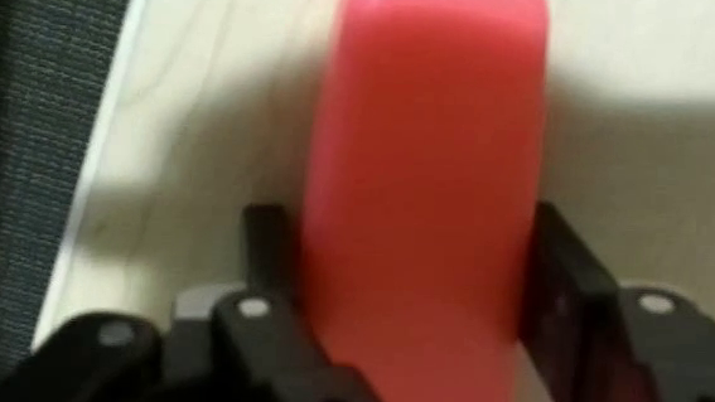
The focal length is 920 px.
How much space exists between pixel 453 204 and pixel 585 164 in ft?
0.11

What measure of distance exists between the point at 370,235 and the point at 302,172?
2.2 centimetres

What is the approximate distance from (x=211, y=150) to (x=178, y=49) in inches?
0.76

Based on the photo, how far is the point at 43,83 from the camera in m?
0.95

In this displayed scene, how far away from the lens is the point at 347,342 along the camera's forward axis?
15.9cm

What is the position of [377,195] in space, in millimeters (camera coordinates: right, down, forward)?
(3, -1, 153)

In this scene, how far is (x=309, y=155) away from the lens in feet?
0.55

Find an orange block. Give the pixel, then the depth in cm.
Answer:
[429, 189], 15.5 cm

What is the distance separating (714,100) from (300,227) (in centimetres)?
7.8

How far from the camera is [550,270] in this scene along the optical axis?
0.508 ft

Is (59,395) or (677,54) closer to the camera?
(59,395)

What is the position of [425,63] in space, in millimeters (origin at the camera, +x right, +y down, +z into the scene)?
(10, -22, 149)

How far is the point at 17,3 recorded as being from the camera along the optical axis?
3.019ft

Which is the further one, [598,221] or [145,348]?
[598,221]

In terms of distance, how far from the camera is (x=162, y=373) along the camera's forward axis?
0.12 m

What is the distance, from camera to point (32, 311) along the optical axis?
40.57 inches

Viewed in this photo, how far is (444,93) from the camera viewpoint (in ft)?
0.49

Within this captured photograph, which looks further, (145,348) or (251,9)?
(251,9)
